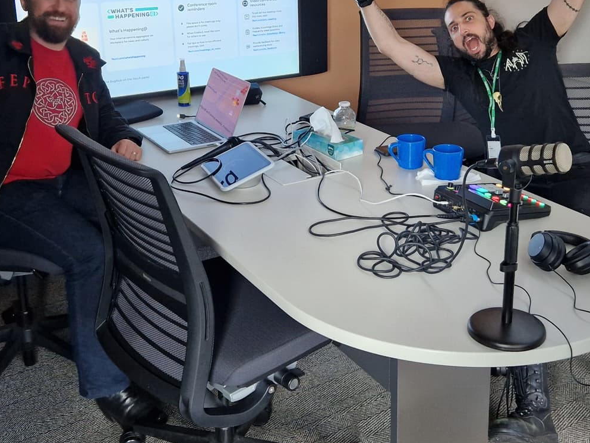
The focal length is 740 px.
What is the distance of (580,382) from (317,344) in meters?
1.17

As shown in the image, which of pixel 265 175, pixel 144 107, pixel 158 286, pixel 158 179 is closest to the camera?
pixel 158 179

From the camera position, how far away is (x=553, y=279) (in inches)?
61.0

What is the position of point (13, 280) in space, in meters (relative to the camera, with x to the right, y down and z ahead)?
(-1.06, 0.21, 2.88)

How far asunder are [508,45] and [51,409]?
193 cm

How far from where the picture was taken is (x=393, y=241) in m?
1.72

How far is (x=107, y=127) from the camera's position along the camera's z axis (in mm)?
2466

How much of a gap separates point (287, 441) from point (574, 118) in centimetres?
144

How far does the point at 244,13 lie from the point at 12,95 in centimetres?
119

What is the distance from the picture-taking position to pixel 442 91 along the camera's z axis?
10.3 feet

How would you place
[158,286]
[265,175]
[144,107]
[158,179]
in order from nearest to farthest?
1. [158,179]
2. [158,286]
3. [265,175]
4. [144,107]

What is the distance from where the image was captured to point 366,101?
3.11 m

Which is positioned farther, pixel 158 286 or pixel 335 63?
pixel 335 63

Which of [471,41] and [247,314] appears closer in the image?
[247,314]

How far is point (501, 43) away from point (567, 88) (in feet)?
1.00

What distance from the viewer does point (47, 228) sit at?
2230 mm

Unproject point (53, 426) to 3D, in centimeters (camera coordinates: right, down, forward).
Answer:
(-73, 61, 237)

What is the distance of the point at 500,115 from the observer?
2.54 metres

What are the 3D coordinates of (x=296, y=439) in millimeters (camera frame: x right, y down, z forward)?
(8, 634, 2269)

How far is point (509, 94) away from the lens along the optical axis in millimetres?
2517

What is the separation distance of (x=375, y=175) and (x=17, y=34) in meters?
1.24

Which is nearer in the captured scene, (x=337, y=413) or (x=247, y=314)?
(x=247, y=314)

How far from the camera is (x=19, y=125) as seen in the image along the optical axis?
2.34m
